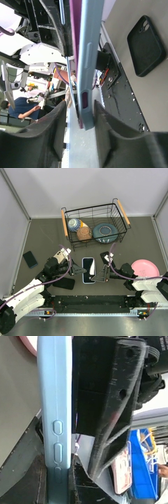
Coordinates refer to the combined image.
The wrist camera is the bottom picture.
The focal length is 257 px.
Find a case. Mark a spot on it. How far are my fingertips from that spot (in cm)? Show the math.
Where the fingertips would meet: pixel (58, 461), depth ~ 14.9 cm
Case: pixel (55, 369), depth ~ 9.7 cm
Forward = object depth - fingertip depth = 9.7 - 14.9 = -5.2 cm
Right of the fingertips ~ -0.2 cm
Down from the fingertips ~ -4.1 cm
Distance = sqrt(forward**2 + right**2 + down**2) = sqrt((-5.2)**2 + (-0.2)**2 + (-4.1)**2) = 6.6 cm
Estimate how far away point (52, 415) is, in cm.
10.5
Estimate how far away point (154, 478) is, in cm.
109.7
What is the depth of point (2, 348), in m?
0.42
